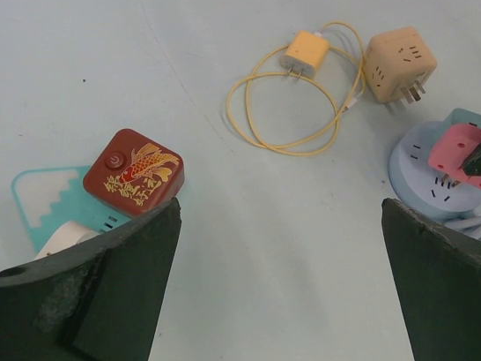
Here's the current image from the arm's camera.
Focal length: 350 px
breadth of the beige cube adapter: 3.0 inches
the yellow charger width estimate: 1.7 inches
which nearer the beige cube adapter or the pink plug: the pink plug
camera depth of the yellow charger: 15.4 inches
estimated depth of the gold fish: 10.0 inches
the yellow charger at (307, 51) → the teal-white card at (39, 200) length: 12.4 inches
